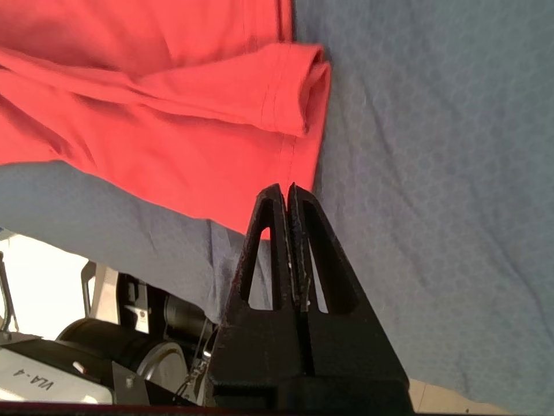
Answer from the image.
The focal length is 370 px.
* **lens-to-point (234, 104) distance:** 20 centimetres
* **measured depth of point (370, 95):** 20 centimetres
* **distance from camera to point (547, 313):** 21 centimetres
